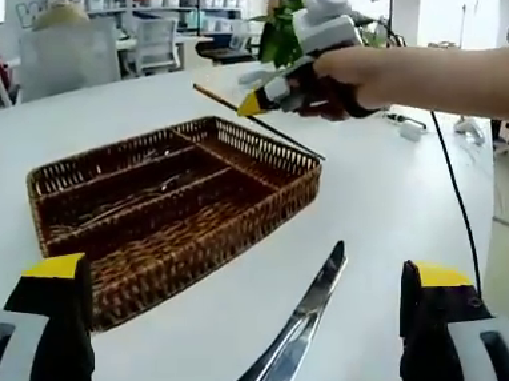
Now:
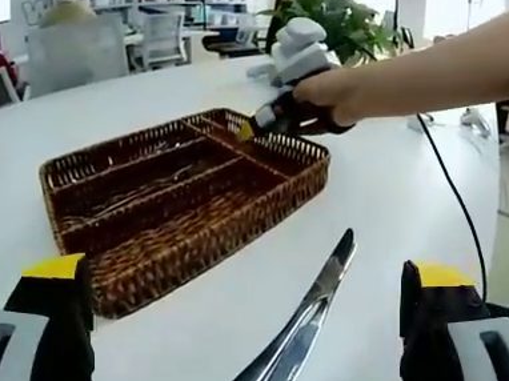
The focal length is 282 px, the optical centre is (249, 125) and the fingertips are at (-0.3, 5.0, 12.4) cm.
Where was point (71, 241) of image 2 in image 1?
[56, 251]
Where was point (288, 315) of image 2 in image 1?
[276, 331]
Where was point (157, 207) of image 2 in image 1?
[144, 218]
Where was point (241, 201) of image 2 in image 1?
[229, 213]
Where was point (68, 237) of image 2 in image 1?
[53, 248]
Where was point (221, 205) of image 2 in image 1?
[209, 217]
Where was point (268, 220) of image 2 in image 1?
[257, 232]
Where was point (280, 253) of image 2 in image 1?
[268, 266]
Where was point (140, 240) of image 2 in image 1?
[126, 251]
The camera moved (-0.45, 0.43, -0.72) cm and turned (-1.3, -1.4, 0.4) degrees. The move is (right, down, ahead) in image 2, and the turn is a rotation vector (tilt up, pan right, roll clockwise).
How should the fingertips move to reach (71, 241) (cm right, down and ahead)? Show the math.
Match in image 1: (56, 251)
Lens distortion: too large to triangulate
Depth ≈ 22.1 cm
Right of the camera ≈ -17.7 cm
Down from the camera ≈ 11.6 cm
Offset = (right, down, depth) − fingertips = (-17.7, 11.6, 22.1) − (-0.3, 5.0, 12.4) = (-17.4, 6.6, 9.7) cm
Is that point where the fingertips would close? no
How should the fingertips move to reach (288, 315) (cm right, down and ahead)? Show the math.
Match in image 1: (276, 331)
Lens distortion: too large to triangulate
Depth ≈ 20.1 cm
Right of the camera ≈ 3.4 cm
Down from the camera ≈ 16.4 cm
Offset = (right, down, depth) − fingertips = (3.4, 16.4, 20.1) − (-0.3, 5.0, 12.4) = (3.7, 11.4, 7.7) cm
Is that point where the fingertips would close? no
